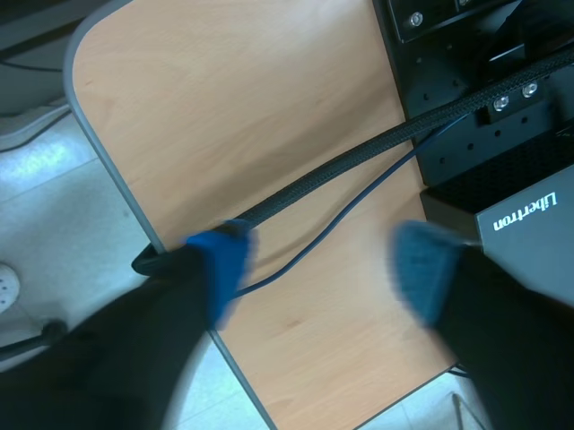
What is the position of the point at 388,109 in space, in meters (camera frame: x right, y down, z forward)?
(0.086, -0.098, 0.305)

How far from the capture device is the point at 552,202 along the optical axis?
0.28 metres

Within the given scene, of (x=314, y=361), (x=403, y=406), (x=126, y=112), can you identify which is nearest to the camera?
(x=126, y=112)

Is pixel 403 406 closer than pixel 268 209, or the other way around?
pixel 268 209

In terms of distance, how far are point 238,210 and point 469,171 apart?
21.5cm

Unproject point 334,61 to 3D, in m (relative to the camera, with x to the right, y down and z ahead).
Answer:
(0.036, -0.130, 0.284)

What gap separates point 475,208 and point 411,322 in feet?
0.53

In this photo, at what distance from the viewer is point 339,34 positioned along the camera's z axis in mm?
279

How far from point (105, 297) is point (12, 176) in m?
0.41

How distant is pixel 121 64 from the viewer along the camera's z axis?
251 millimetres

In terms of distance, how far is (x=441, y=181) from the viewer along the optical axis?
12.91 inches

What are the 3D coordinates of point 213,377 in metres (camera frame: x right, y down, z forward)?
(-0.260, 0.533, 1.199)

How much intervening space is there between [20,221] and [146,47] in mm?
928

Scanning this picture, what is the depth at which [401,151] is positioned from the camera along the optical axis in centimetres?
31.6

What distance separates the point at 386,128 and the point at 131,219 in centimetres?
86.0

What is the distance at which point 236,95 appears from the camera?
0.27 metres

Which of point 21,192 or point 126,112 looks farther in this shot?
point 21,192

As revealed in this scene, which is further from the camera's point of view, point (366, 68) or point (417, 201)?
point (417, 201)

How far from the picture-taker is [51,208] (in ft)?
3.08

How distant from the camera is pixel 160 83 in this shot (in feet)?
0.85

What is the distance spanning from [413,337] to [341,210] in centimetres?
17.6

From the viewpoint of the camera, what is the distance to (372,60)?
0.953 feet

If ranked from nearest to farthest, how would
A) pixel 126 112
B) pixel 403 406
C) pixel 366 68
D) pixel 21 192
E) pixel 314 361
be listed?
pixel 126 112 < pixel 366 68 < pixel 314 361 < pixel 21 192 < pixel 403 406
